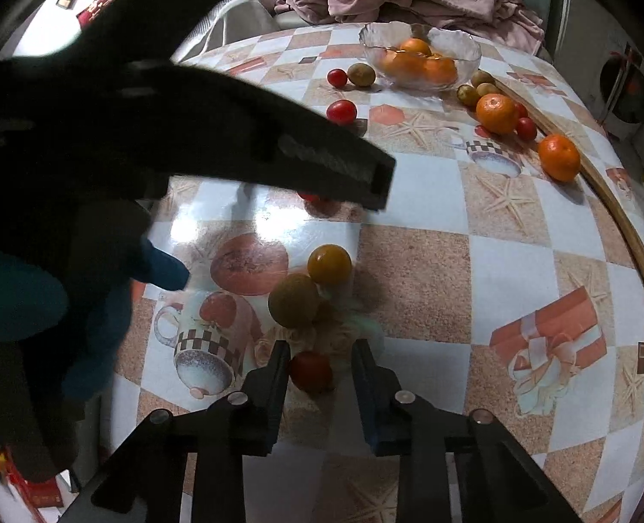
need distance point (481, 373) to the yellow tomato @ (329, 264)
97 mm

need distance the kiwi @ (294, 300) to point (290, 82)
254 mm

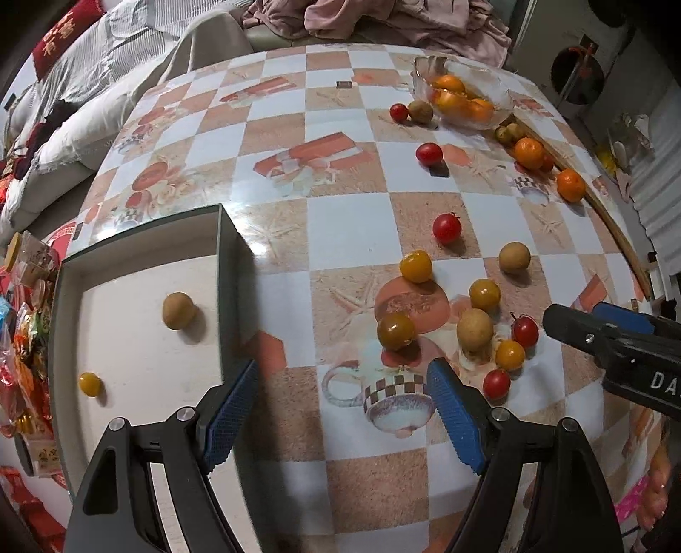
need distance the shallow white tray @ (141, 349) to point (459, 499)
261 mm

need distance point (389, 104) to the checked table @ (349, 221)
177 mm

